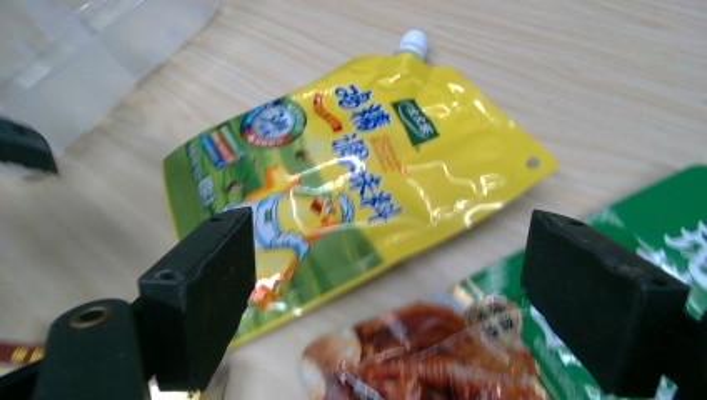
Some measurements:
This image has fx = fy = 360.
- deeper object, the surface at [624, 260] vs the surface at [364, 270]: The surface at [364, 270]
- the surface at [19, 282] depth (from camera): 228 mm
- the surface at [636, 367] vs the surface at [627, 227] nearer: The surface at [636, 367]
- depth at the surface at [526, 380]: 157 mm
